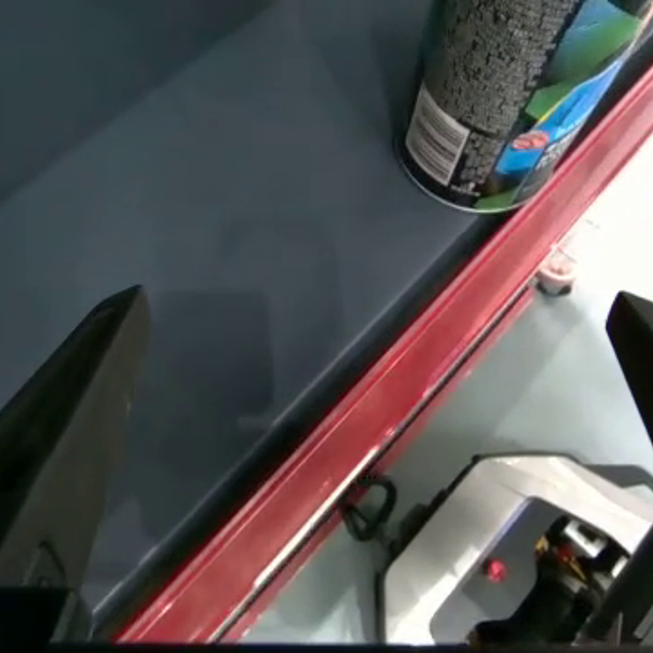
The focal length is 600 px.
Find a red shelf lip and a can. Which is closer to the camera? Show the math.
Red shelf lip: pixel (196, 606), depth ≈ 19.4 cm
Can: pixel (523, 57), depth ≈ 16.7 cm
Compare the depths: 16.7 < 19.4
Answer: can
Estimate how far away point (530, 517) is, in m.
0.959
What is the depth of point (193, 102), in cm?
24.7
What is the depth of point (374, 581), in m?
1.041
